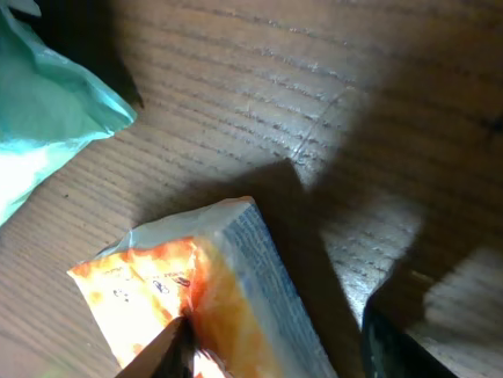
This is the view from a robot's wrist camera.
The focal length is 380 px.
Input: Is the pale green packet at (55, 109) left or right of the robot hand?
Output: left
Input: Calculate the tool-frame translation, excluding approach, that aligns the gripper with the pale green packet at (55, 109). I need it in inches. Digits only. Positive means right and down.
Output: -2.0, -2.2
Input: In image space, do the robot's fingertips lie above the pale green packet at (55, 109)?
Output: no
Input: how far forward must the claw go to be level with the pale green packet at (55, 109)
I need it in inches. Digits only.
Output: 0.7
